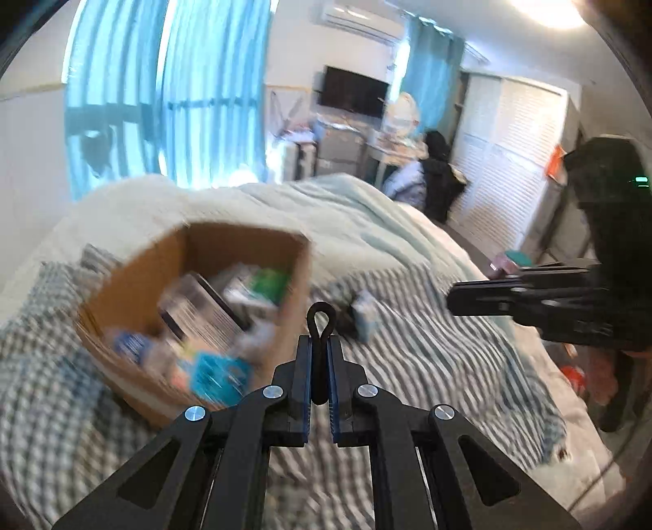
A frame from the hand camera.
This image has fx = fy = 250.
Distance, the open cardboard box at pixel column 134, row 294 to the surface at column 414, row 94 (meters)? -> about 2.993 metres
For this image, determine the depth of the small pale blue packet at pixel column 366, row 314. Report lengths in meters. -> about 0.386 metres
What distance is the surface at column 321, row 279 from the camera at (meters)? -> about 0.482 metres
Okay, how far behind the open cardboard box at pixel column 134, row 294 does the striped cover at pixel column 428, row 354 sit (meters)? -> about 0.109 metres
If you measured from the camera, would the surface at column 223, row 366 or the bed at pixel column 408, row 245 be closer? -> the surface at column 223, row 366
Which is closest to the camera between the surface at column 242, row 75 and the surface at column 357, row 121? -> the surface at column 242, row 75
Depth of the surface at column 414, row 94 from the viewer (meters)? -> about 2.047 metres
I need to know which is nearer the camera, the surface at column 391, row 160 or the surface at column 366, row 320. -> the surface at column 366, row 320
